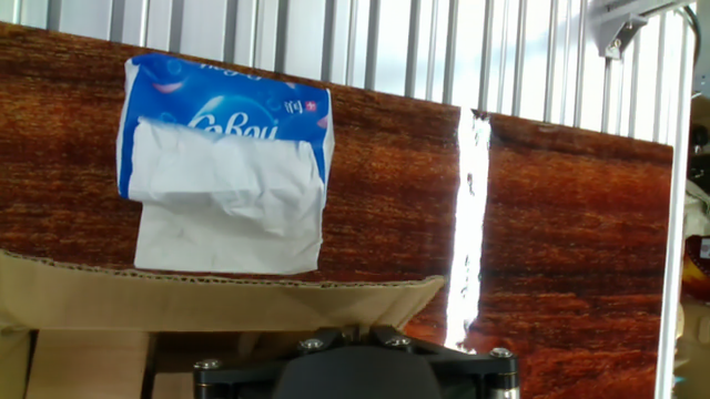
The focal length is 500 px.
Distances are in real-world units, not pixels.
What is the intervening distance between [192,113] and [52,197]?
11.5 centimetres

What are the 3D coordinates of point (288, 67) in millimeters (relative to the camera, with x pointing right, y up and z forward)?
(-58, 115, 414)

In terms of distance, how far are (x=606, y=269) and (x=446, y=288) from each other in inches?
8.11

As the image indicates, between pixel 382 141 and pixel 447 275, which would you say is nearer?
pixel 382 141

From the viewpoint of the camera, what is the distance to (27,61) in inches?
13.46

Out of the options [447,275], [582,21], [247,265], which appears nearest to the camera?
[247,265]

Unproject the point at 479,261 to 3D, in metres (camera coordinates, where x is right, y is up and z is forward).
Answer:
(0.117, -0.053, 0.490)

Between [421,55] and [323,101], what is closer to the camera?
[323,101]

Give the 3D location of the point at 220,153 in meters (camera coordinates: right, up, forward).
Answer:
(-0.095, 0.036, 0.343)

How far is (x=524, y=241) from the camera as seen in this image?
51.0 centimetres

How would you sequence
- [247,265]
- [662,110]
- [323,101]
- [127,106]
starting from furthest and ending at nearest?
[662,110]
[247,265]
[323,101]
[127,106]

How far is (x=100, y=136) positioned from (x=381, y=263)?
245mm

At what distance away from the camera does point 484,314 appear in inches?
19.43

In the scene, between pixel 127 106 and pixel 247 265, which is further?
pixel 247 265

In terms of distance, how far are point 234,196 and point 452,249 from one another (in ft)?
0.729

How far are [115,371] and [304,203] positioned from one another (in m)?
0.162

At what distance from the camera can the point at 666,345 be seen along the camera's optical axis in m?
0.597

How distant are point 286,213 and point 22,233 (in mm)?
179

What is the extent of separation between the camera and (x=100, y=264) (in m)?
0.362

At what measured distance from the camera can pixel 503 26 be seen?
1.627ft

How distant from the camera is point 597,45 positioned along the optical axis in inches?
21.46

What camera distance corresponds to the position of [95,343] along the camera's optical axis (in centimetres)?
30.2

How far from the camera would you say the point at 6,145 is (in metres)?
0.338
